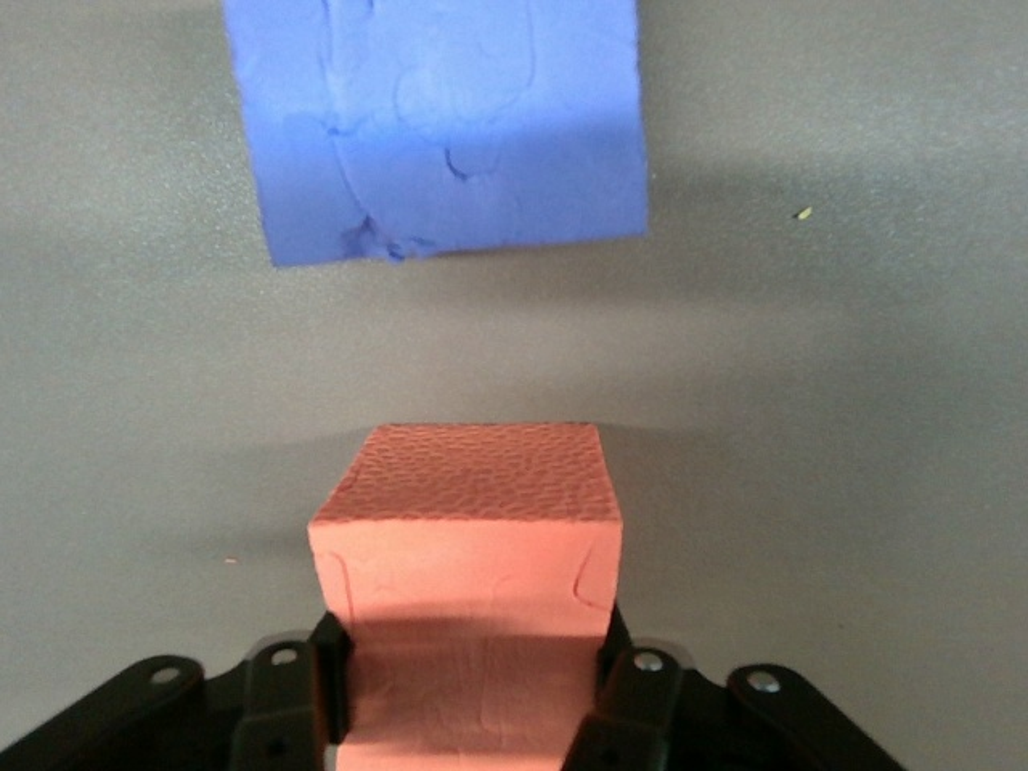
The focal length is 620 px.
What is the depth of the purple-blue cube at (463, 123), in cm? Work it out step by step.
True span ~ 5.9 cm
Endpoints: (247, 133), (640, 115)
Apparent span = sqrt((640 - 247)**2 + (133 - 115)**2) = 393 px
Distance from the camera = focal length * true span / apparent span = 620 * 5.9 / 393 = 9.3 cm
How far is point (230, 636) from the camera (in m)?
0.19
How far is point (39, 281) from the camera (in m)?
0.16
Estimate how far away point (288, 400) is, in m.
0.17
